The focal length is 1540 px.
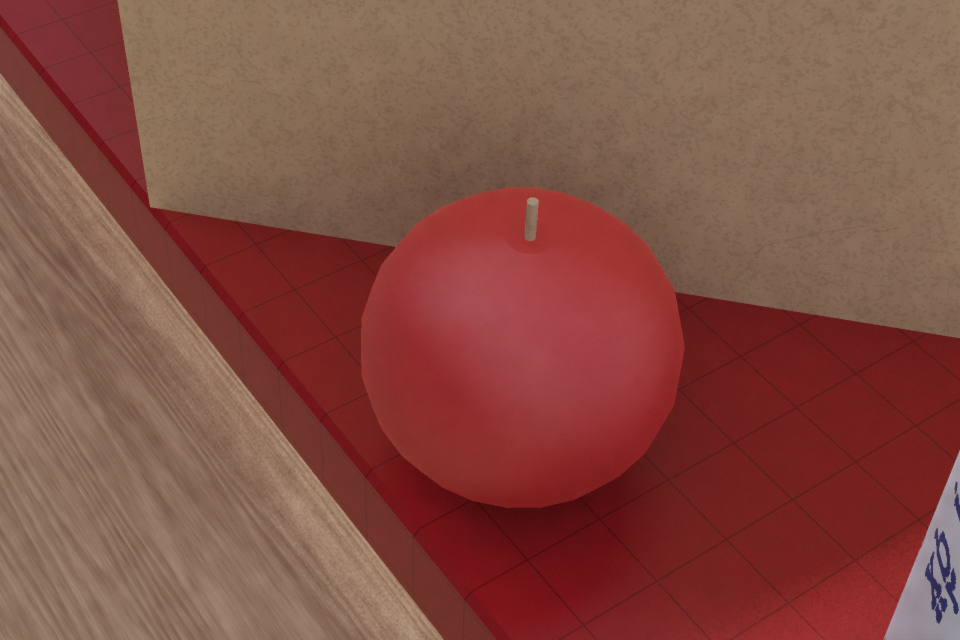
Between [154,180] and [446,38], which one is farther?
[154,180]

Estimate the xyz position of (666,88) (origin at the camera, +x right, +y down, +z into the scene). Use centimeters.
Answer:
(4.5, -5.6, 37.2)

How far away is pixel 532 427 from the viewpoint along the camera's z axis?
322 mm

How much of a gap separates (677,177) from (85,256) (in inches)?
45.79

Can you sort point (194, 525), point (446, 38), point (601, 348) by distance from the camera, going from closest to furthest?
point (601, 348) < point (446, 38) < point (194, 525)

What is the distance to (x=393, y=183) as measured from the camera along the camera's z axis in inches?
16.18

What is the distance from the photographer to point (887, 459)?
38.0 cm

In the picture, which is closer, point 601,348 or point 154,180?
point 601,348

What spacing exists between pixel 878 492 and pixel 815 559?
0.027 m

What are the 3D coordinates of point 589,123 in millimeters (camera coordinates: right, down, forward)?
(27, -49, 384)

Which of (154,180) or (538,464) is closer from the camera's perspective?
(538,464)

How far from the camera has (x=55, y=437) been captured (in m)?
1.314

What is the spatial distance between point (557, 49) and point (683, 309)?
0.277 ft

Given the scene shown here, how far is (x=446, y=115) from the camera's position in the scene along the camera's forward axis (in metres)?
0.391

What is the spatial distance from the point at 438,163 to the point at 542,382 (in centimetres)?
10.3

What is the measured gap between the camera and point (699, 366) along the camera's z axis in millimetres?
399

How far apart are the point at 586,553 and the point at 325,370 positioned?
8.5 cm

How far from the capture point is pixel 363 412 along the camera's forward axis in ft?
1.261

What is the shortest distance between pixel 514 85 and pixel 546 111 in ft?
0.035

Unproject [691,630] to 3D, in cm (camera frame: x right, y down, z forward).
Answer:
(4.7, 6.9, 34.3)

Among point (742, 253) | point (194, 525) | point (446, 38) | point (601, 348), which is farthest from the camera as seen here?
point (194, 525)

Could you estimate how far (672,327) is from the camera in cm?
33.9

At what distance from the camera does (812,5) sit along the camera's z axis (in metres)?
0.348
